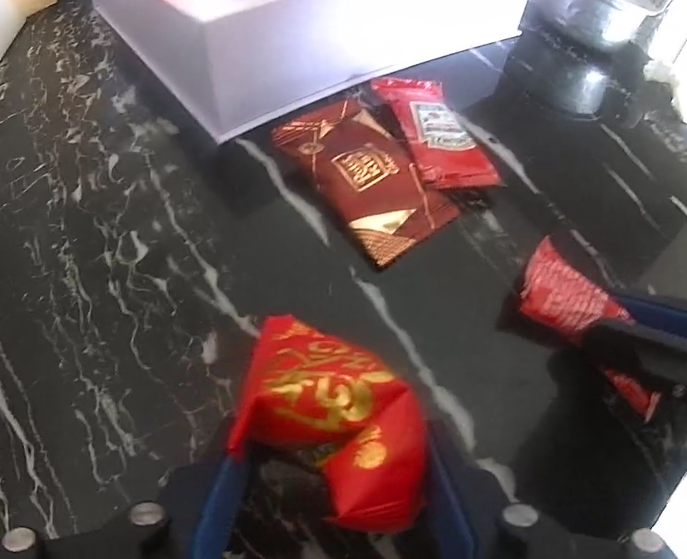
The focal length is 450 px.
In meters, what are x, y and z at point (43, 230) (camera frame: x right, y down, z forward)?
(-0.126, -0.023, 0.156)

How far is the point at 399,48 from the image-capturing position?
0.676 feet

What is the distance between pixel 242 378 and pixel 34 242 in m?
0.110

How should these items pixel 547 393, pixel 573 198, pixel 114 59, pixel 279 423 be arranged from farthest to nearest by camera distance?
pixel 114 59, pixel 573 198, pixel 547 393, pixel 279 423

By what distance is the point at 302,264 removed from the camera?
0.155 metres

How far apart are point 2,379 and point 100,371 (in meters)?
0.044

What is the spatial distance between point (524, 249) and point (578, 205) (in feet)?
0.147

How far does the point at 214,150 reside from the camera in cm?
18.1

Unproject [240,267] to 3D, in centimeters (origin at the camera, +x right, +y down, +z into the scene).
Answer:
(-3.6, -0.5, 15.3)

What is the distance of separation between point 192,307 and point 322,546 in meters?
0.087

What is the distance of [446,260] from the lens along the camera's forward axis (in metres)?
0.160

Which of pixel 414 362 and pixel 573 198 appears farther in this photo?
pixel 573 198

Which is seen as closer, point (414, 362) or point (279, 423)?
point (279, 423)

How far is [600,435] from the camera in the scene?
5.12 inches

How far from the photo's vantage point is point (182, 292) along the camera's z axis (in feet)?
0.481

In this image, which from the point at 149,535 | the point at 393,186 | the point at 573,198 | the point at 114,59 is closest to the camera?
the point at 149,535

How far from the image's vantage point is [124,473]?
115 millimetres

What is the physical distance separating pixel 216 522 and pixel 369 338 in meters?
0.079

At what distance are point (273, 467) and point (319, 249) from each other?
0.076 meters

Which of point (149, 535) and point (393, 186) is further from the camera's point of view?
point (393, 186)

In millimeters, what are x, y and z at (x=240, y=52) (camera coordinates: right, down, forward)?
(-39, -88, 153)

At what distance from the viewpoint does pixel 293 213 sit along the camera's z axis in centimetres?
16.6

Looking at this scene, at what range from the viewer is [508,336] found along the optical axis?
147mm
